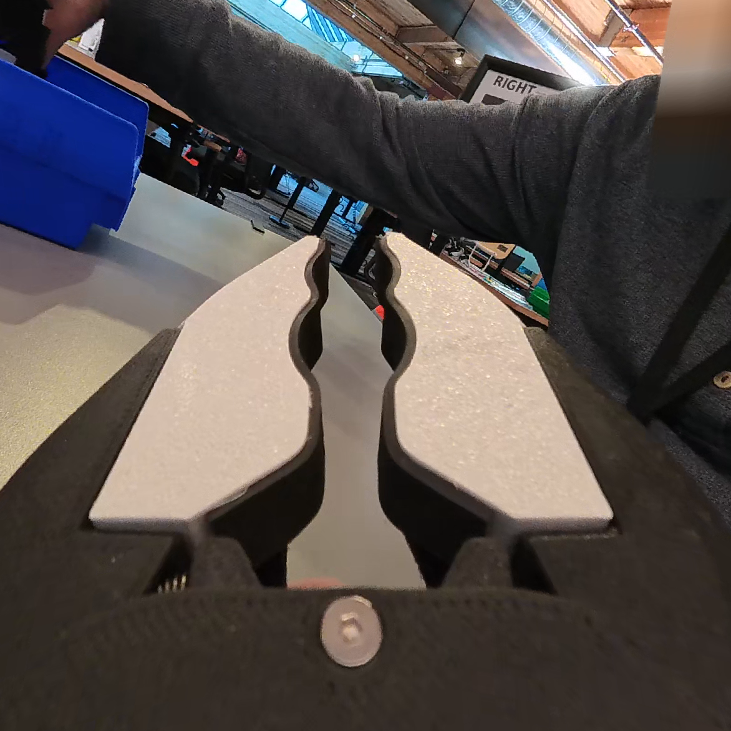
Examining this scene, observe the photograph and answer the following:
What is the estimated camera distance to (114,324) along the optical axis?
11.82 inches

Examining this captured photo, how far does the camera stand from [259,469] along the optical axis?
0.234 ft

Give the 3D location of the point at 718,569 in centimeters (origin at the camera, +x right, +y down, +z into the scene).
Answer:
(4.0, 2.2, 6.4)

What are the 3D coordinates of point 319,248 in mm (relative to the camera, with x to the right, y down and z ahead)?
(-11, -29, 115)

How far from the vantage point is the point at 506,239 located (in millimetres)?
501

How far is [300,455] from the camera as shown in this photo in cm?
7.3

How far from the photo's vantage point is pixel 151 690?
50 millimetres

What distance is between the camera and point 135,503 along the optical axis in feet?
0.221

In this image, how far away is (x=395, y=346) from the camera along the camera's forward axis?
0.103 meters

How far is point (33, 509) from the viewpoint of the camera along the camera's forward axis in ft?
0.218

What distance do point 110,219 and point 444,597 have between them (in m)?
0.367

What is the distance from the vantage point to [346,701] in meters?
0.050

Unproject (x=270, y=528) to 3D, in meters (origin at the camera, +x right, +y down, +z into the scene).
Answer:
(-0.014, 0.022, 0.075)

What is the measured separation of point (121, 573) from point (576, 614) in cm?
4.9
